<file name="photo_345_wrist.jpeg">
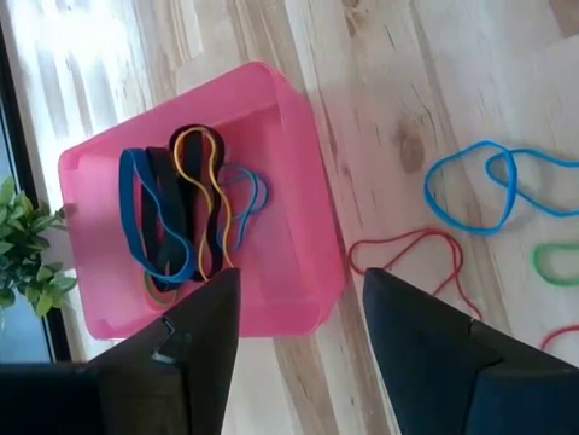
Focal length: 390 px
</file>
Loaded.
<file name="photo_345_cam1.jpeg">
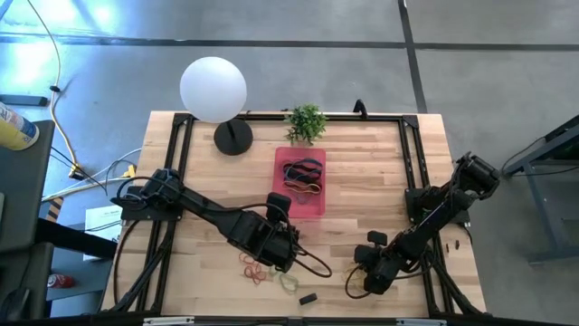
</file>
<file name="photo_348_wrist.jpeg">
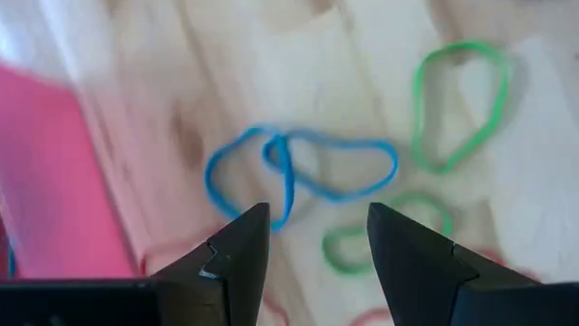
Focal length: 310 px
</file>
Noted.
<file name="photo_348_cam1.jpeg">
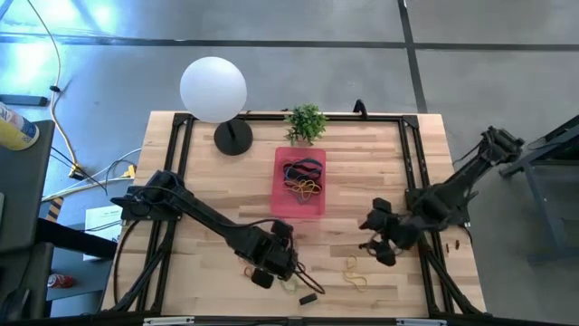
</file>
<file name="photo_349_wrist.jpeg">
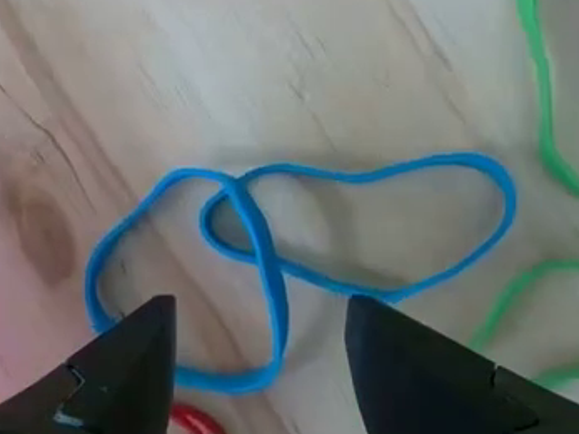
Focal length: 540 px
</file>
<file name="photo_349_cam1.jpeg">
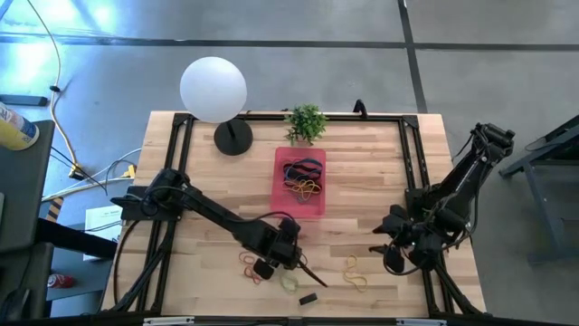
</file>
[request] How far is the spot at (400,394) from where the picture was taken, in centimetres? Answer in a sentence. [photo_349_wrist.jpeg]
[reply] It's about 8.4 cm away.
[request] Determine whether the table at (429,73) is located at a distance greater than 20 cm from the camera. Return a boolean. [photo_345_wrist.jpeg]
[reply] True
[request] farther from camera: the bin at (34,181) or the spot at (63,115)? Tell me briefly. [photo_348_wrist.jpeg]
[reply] the spot at (63,115)
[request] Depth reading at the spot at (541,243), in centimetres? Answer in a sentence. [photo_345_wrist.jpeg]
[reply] That's 24.7 cm.
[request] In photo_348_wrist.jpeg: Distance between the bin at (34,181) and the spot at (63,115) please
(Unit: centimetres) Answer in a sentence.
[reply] They're about 5.1 cm apart.
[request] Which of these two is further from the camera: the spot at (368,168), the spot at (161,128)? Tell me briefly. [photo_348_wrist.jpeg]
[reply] The spot at (161,128), by depth.
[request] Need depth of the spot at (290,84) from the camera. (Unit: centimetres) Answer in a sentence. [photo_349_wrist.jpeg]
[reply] I'd say 13.7 cm.
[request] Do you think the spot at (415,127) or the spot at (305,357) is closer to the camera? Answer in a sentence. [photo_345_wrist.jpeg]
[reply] The spot at (415,127) is nearer the lens.
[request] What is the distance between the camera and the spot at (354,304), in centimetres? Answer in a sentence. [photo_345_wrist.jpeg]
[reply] I'd say 30.9 cm.
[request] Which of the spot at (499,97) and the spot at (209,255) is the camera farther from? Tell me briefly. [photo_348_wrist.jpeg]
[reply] Looks like the spot at (499,97).
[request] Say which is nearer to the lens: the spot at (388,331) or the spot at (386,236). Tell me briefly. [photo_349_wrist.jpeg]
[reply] Going with the spot at (388,331).
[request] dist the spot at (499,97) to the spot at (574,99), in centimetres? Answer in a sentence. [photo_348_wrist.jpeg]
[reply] That's roughly 3.3 cm.
